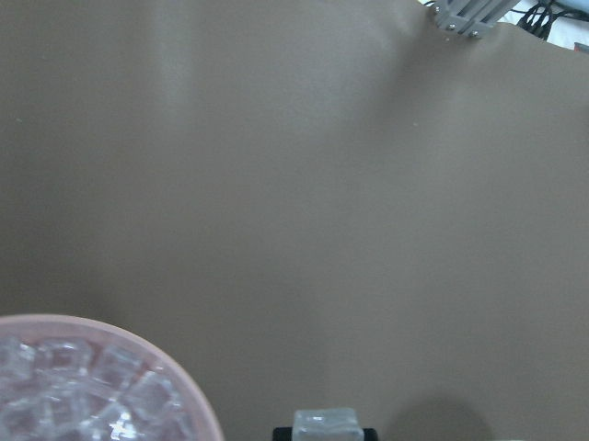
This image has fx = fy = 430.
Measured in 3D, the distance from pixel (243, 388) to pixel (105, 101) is 249mm.
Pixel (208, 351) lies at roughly 316mm from the camera.
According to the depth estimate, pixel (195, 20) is 385mm from the camera.
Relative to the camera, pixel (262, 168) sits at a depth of 366mm.
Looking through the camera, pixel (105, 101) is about 343mm away.
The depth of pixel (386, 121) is 413mm.
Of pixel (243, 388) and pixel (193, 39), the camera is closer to pixel (243, 388).
